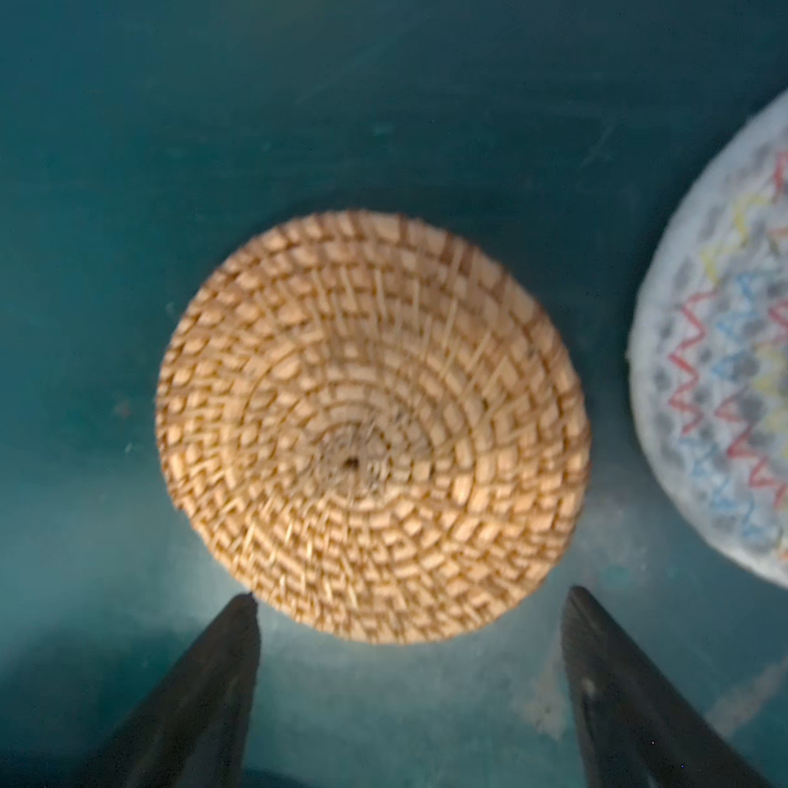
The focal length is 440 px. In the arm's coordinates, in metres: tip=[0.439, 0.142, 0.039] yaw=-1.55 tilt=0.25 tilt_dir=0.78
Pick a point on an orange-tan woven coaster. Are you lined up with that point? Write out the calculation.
Orange-tan woven coaster: at (373, 428)
Going straight down, the gripper lands at: (406, 557)
Error right in the picture ≈ -0.008 m
Error up in the picture ≈ 0.032 m
Picture right, in the arm's axes = (cos(yaw), sin(yaw)) = (cos(-1.55), sin(-1.55)) = (0.021, -1.000)
Picture up, in the arm's axes = (-sin(yaw), cos(yaw)) = (1.000, 0.021)
Move = error right × picture right + error up × picture up = -0.008 × (0.021, -1.000) + 0.032 × (1.000, 0.021) = (0.032, 0.009) m
Target = tip + move = (0.439, 0.142) + (0.032, 0.009) = (0.471, 0.151) m
Distance to move = √(0.032² + 0.009²) = 0.033 m
Lined up (within 0.02 m)? 0.033 ≥ 0.02, so no
